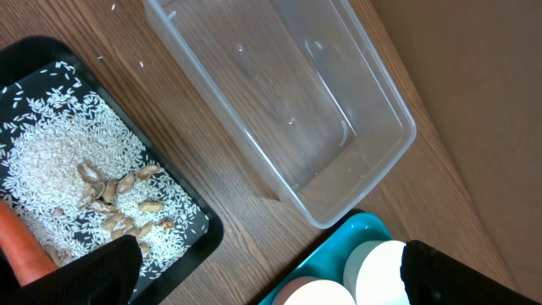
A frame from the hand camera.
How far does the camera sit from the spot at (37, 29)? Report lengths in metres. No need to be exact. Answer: Maybe 0.28 metres.
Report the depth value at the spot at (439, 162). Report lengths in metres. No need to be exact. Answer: About 0.50 metres.
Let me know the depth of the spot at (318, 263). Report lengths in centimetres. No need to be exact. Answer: Roughly 39 centimetres.
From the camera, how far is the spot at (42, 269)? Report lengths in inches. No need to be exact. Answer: I'd estimate 10 inches.
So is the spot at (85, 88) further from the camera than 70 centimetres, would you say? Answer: Nope.
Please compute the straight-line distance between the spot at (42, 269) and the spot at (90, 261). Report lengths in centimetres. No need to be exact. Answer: About 26 centimetres.
